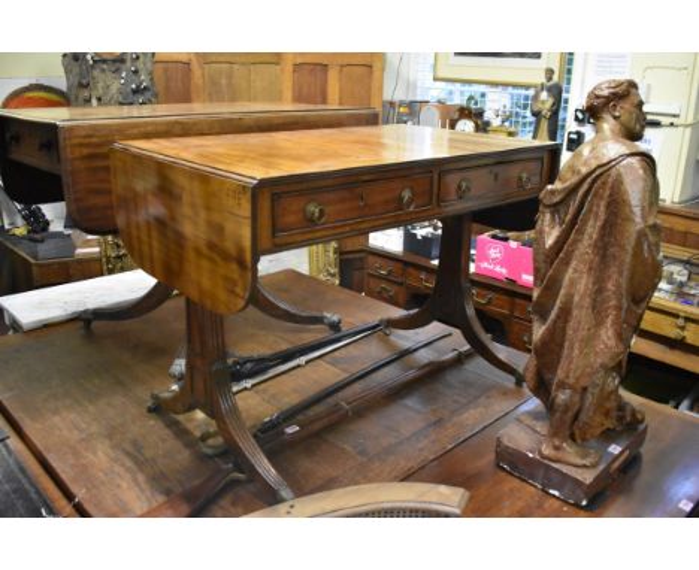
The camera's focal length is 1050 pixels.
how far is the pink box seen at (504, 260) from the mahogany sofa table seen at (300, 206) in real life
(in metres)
2.33

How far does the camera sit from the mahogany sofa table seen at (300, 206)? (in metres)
2.44

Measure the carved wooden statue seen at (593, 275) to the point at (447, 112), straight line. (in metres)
2.95

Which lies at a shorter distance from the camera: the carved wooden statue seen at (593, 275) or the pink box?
carved wooden statue

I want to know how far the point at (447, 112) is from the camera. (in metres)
5.37

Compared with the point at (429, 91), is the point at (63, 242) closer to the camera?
Yes.

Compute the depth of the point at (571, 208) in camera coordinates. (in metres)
2.59

